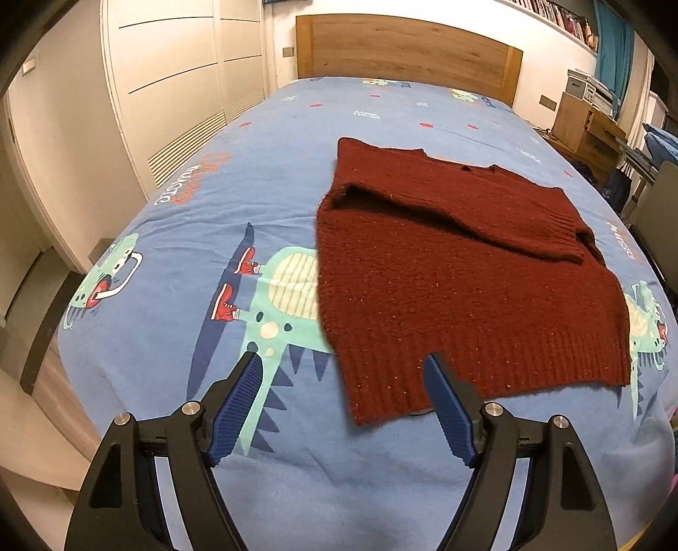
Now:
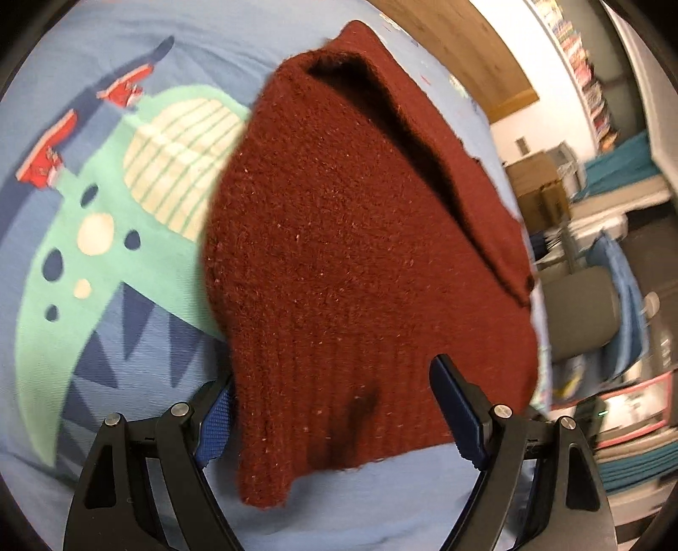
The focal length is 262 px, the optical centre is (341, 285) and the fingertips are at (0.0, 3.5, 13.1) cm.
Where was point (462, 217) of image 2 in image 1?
[475, 233]
